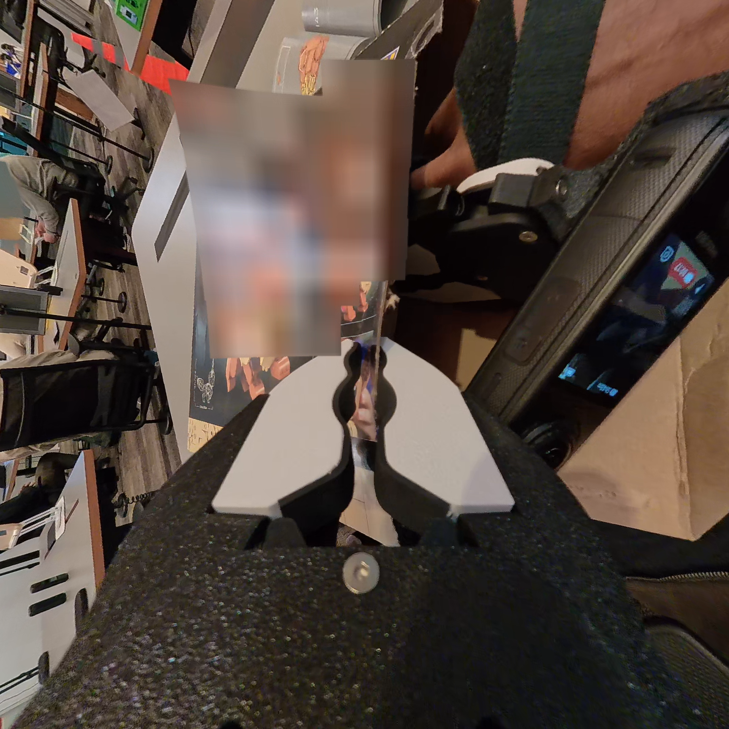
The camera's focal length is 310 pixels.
The spot at pixel column 68, row 438 or the spot at pixel column 507, row 241, which one's closer?
Answer: spot at pixel column 507, row 241
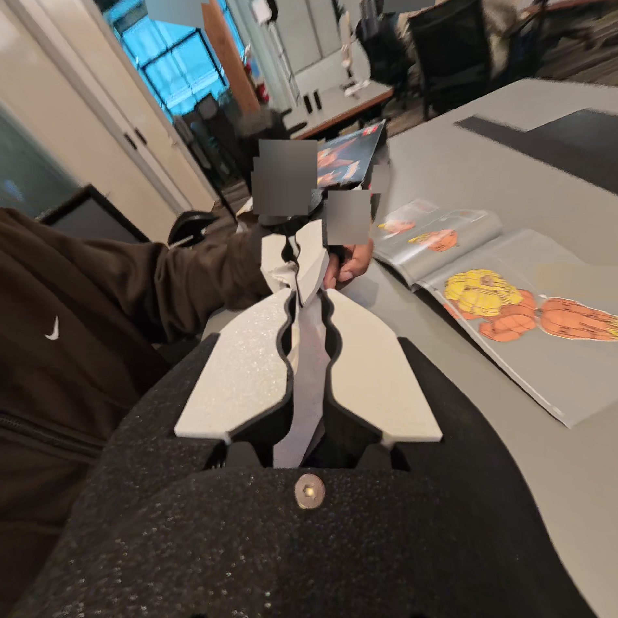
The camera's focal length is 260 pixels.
The spot at pixel column 590, row 530 or the spot at pixel column 437, row 65, which one's closer?
Answer: spot at pixel column 590, row 530
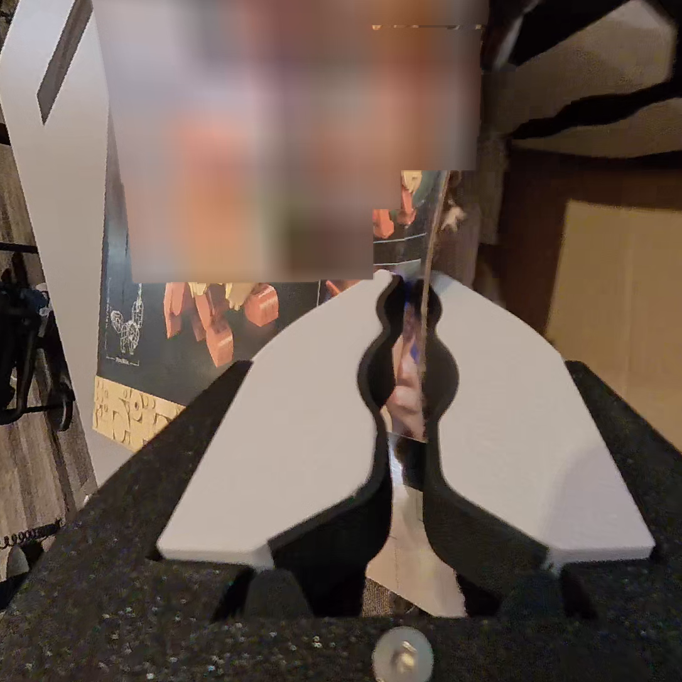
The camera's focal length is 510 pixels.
The spot at pixel column 574, row 617 or the spot at pixel column 98, row 392, which one's closer?
Answer: spot at pixel column 574, row 617
